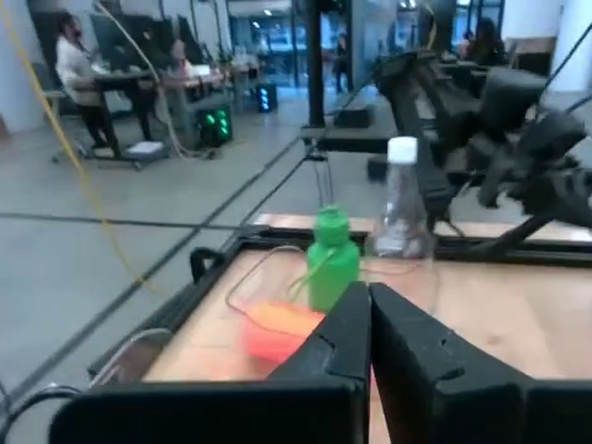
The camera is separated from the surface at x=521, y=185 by 47.9 centimetres.
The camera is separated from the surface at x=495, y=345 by 52.9 centimetres.
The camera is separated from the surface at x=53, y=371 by 176.4 centimetres.
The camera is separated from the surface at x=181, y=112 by 455.8 centimetres.
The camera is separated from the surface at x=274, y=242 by 83.5 centimetres.
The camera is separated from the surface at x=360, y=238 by 79.6 centimetres.
